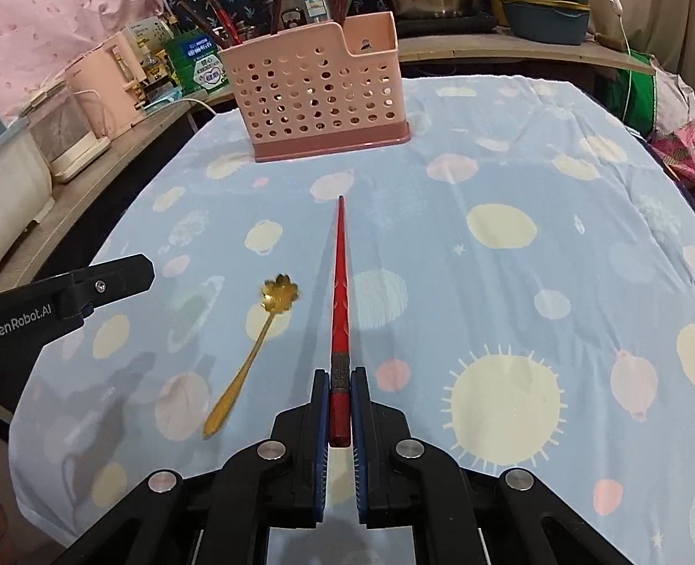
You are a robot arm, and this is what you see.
Question: Estimate the real-world distance between the table at (539, 183) and the gold spoon at (253, 349).
Answer: 26.5 cm

Question: Measured from the camera, is the pink perforated utensil holder at (317, 93) farther than the gold spoon at (253, 349)?
Answer: yes

Question: what is distance between the spot at pixel (372, 51) and the tablecloth at (539, 275)
Answer: 30.4 cm

Question: How far is the spot at pixel (283, 355) from me, looking through this camera?
Answer: 21.1 cm

Question: Estimate the distance from the camera to the table at (539, 183).
Answer: 26.5 cm

